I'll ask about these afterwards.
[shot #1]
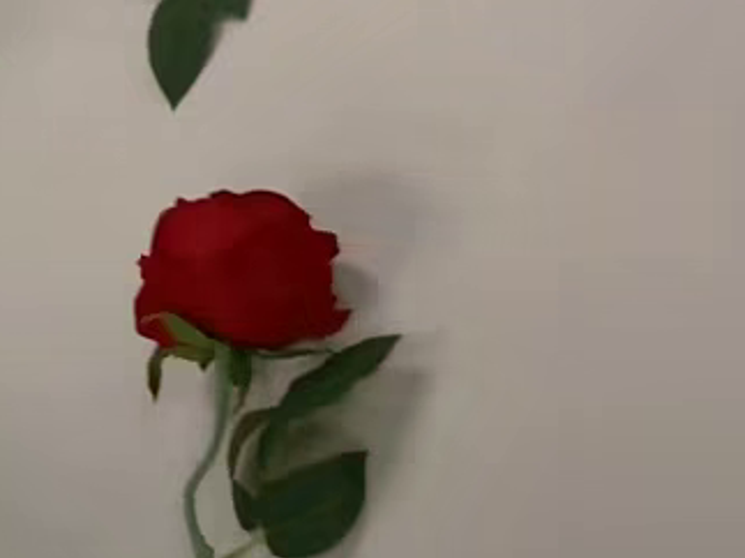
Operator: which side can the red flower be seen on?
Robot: left
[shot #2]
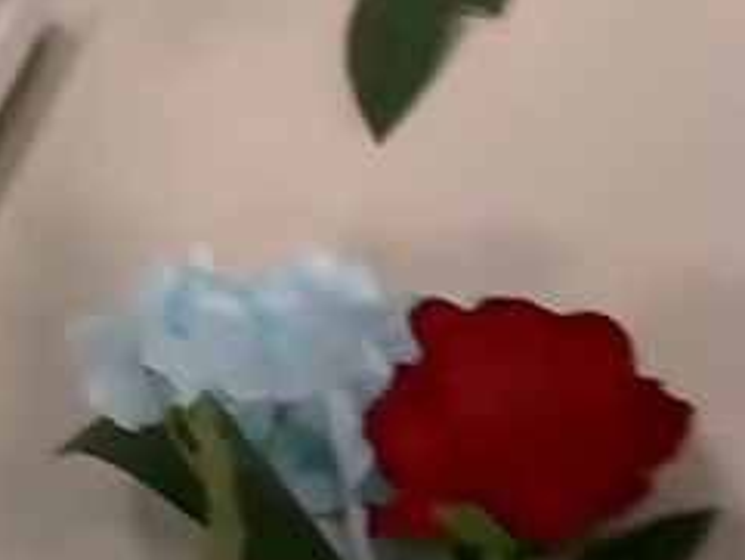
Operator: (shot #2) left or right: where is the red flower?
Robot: right
